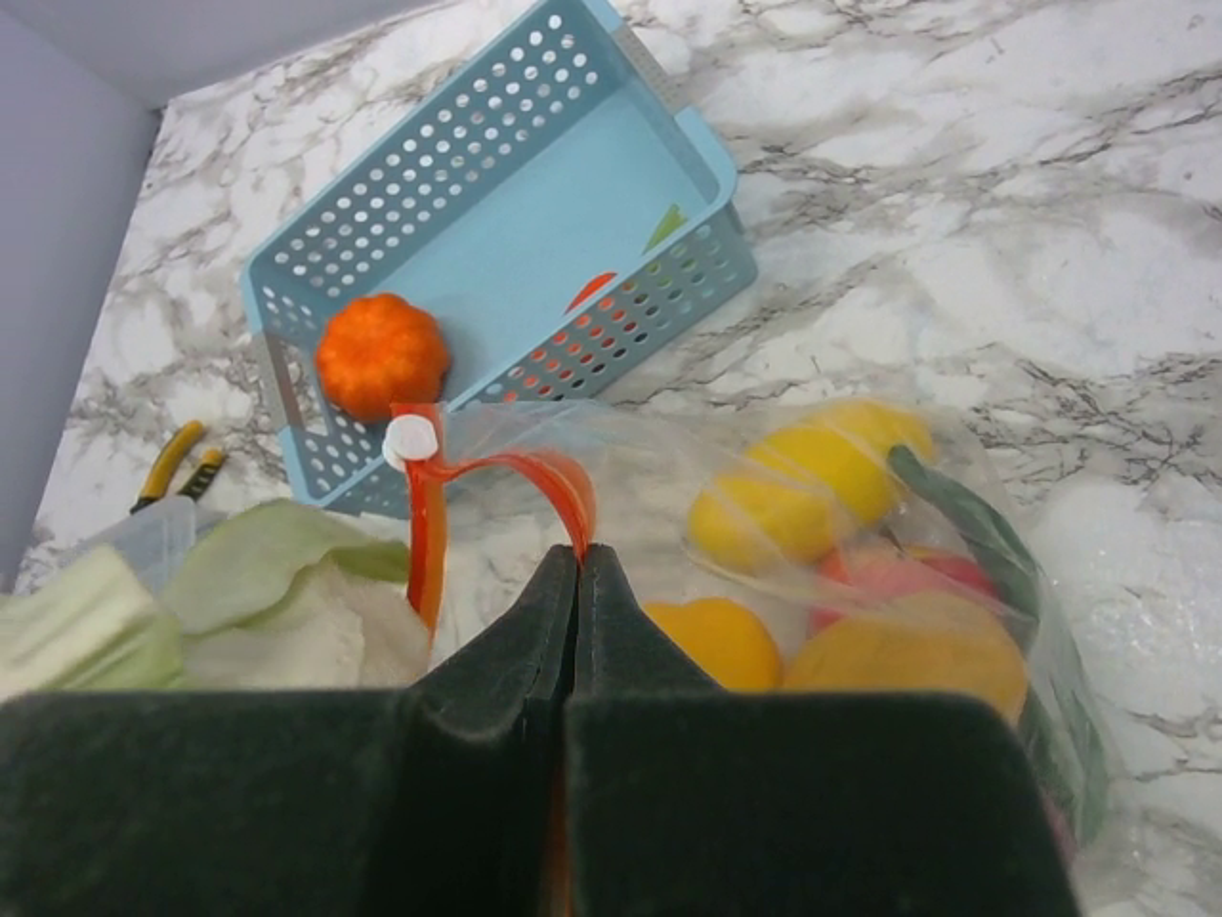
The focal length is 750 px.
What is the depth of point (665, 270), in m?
0.374
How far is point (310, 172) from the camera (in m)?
0.646
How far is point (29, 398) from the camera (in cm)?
73.0
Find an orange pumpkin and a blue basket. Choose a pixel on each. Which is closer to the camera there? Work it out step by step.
Orange pumpkin: at (384, 354), depth ≈ 46.3 cm
Blue basket: at (527, 182), depth ≈ 52.2 cm
Comparison: 46.3 < 52.2
Answer: orange pumpkin
